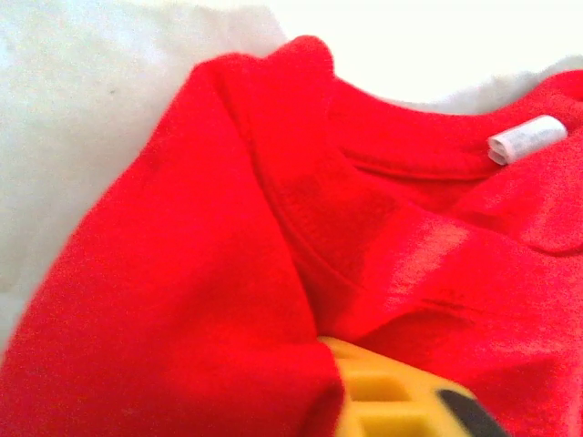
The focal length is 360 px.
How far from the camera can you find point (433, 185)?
11.3cm

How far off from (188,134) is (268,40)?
0.131ft

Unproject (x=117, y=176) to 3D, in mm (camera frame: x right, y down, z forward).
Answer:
(-39, -11, 83)

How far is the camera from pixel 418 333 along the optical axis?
93 mm

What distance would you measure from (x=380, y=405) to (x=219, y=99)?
0.071m

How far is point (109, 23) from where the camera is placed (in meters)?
0.079

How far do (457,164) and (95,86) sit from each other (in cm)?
10.5

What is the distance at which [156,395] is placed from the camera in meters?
0.061

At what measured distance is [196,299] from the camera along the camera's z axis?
6.8 cm

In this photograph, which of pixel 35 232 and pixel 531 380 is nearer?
pixel 35 232

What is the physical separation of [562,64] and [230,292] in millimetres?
201

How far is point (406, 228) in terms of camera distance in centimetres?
8.9

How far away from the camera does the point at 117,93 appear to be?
8.1cm

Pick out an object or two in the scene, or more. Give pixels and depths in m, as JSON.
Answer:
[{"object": "white tag", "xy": [526, 139], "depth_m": 0.117}]

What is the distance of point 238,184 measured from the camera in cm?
7.9

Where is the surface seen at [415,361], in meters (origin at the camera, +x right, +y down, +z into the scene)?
(0.034, 0.036, 0.092)

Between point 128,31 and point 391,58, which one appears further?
point 391,58

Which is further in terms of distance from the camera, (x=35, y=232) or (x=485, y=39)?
(x=485, y=39)
